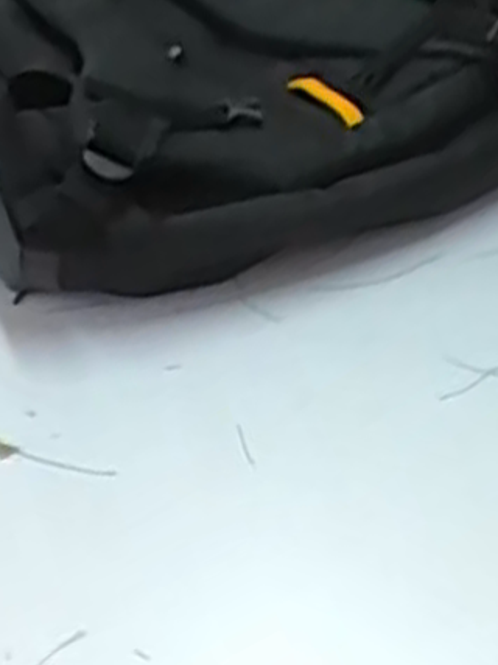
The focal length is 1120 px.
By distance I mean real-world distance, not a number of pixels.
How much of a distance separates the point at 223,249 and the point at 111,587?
0.227 m

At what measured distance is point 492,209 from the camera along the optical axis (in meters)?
0.712

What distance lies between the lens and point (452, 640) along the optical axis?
452 millimetres

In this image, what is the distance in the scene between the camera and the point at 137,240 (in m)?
0.595

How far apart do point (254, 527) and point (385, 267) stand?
0.695 feet

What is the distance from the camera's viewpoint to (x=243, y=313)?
0.620m

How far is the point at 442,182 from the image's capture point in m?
0.672

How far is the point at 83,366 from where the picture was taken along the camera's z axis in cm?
59.2

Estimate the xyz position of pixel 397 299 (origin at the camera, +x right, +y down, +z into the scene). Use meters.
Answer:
(0.080, -0.017, 0.625)

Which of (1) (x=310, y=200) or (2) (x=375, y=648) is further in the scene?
(1) (x=310, y=200)

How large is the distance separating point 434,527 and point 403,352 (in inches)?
4.48

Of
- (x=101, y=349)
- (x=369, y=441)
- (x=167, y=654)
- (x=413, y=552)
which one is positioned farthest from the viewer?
(x=101, y=349)

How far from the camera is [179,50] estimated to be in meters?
0.756

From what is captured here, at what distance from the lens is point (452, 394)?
566 mm

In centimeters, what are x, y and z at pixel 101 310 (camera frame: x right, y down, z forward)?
(-8.1, -1.2, 62.2)

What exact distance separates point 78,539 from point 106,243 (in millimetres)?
176

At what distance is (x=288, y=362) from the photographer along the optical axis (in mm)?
573

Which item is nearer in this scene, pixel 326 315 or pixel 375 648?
pixel 375 648

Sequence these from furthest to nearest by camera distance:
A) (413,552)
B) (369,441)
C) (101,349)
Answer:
(101,349) > (369,441) > (413,552)

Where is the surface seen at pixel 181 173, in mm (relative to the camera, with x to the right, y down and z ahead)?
(-35, -80, 587)

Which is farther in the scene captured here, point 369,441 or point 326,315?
point 326,315

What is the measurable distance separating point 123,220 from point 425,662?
0.269 m

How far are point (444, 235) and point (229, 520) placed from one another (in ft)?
0.874
